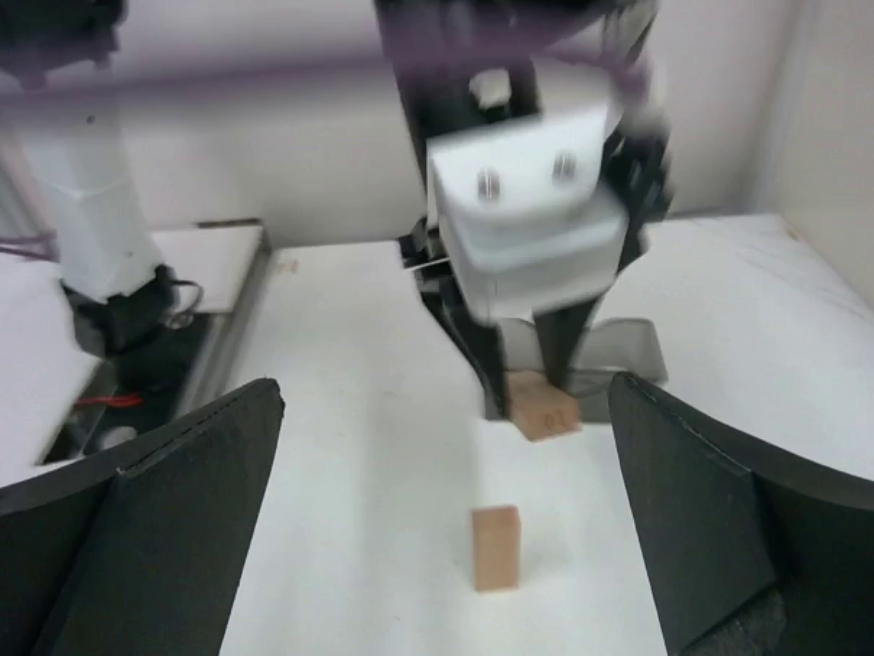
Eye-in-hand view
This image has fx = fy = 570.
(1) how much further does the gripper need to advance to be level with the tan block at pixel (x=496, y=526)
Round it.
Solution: 4 cm.
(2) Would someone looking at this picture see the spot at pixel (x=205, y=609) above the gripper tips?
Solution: No.
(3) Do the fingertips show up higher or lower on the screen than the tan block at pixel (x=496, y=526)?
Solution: Higher.
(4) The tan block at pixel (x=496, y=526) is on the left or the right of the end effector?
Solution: Right.
